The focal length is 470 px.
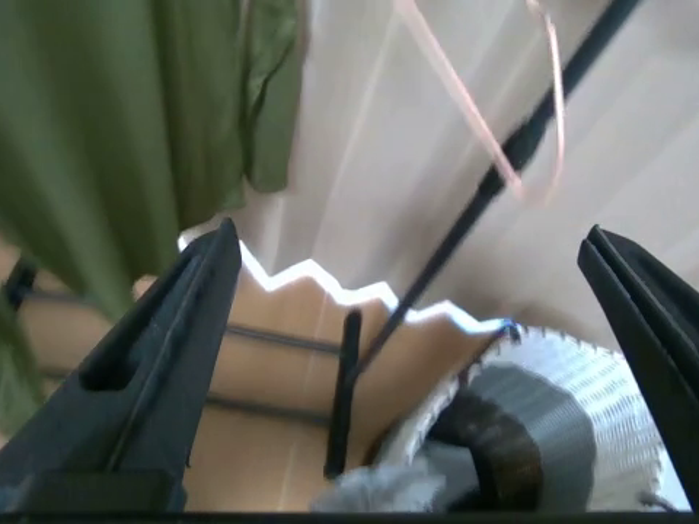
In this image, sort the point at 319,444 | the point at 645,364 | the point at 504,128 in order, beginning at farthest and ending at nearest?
the point at 319,444 > the point at 504,128 > the point at 645,364

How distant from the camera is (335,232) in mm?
1028

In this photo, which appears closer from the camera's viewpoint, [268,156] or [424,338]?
[268,156]

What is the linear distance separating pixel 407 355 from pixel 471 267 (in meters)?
0.270

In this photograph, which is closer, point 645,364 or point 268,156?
point 645,364

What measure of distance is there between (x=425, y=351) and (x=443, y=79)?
2.341 feet

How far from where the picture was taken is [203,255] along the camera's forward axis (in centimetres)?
15.5

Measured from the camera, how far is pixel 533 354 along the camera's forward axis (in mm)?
818

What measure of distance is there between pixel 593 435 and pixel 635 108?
0.570 meters

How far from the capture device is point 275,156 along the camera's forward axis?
78.9cm

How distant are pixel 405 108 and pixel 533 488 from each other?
0.778 meters

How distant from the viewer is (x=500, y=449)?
1.007 metres

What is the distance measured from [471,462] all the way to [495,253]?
46.5cm

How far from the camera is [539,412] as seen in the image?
3.024 ft

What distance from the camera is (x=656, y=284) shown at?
0.132 metres

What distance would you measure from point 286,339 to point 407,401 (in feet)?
1.050

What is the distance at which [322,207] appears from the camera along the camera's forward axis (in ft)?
3.129

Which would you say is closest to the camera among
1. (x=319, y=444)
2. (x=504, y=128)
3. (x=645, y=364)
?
(x=645, y=364)

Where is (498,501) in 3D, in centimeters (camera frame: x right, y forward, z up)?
(32.2, 98.9, -51.6)

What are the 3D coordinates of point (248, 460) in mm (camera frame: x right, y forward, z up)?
(-201, 953, -398)

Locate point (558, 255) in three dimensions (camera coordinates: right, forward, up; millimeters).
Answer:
(468, 1025, 14)

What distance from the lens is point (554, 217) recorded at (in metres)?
0.939

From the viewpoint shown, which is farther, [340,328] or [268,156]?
[340,328]
